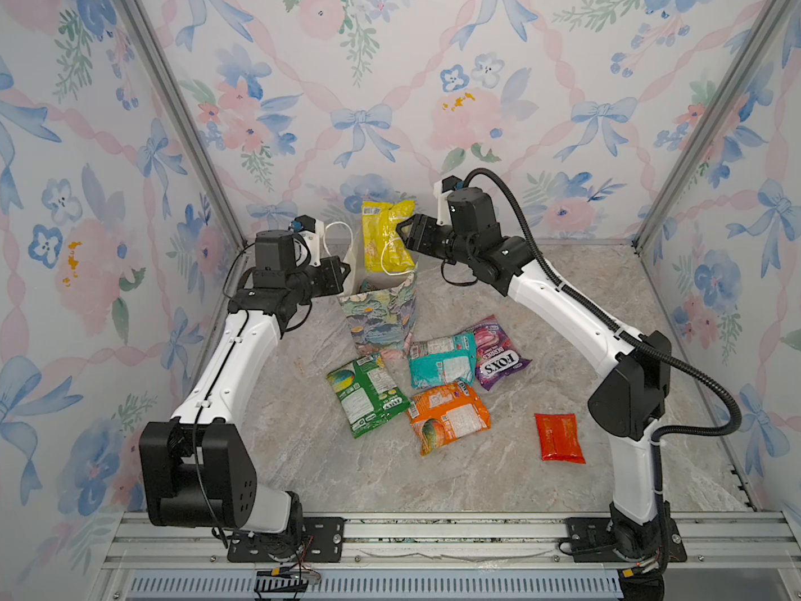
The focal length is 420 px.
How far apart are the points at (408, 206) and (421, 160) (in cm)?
30.3
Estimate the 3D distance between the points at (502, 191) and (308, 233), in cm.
34.2
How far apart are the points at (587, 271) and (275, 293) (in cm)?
88.1
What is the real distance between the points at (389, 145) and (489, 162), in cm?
26.0
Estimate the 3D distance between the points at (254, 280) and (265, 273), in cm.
2.0
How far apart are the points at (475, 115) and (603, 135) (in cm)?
32.0
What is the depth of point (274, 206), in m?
1.180
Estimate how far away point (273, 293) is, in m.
0.608
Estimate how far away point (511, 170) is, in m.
1.090
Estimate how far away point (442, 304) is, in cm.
109.4
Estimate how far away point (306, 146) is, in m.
1.036
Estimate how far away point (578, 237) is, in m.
1.270
